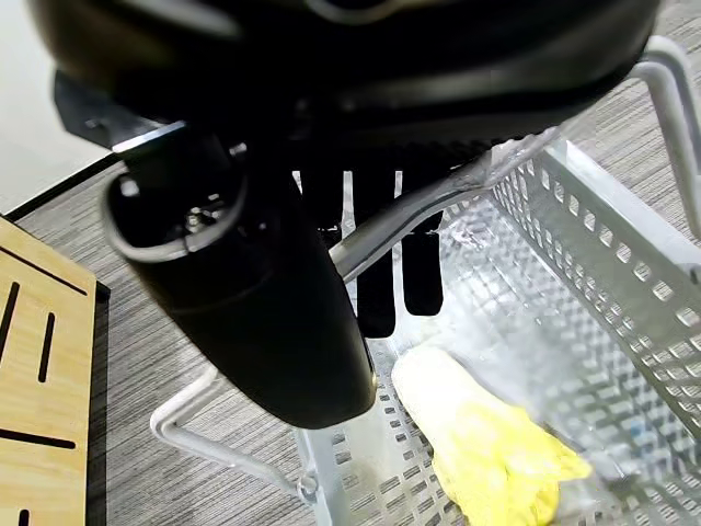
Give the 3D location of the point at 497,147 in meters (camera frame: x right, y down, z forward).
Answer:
(0.038, -0.032, 0.086)

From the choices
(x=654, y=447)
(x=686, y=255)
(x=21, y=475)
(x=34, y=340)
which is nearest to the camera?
(x=686, y=255)

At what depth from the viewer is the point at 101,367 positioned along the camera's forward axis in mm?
887

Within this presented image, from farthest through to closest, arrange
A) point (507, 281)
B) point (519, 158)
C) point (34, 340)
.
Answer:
point (34, 340)
point (507, 281)
point (519, 158)

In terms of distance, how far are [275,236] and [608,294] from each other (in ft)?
0.973

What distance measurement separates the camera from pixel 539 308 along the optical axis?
36.5 cm

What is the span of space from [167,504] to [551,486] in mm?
685

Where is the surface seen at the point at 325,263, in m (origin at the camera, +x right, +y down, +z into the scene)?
(-0.005, -0.002, 0.073)

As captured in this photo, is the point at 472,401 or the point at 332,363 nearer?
the point at 332,363

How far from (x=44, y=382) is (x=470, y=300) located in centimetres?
88.3

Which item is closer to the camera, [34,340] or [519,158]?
[519,158]

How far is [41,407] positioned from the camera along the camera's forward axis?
26.44 inches

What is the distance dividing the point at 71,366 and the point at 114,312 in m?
0.242

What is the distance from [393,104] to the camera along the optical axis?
50mm

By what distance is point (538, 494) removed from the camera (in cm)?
28.6

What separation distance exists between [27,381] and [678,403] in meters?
1.017

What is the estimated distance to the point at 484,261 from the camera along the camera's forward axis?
16.01 inches

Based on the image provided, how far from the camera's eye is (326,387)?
0.088m

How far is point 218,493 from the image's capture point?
0.622m

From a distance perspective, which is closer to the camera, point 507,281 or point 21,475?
point 507,281

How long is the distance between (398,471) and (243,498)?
0.447 metres

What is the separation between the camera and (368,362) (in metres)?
0.098

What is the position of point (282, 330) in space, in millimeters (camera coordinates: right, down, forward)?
(-15, 12, 71)
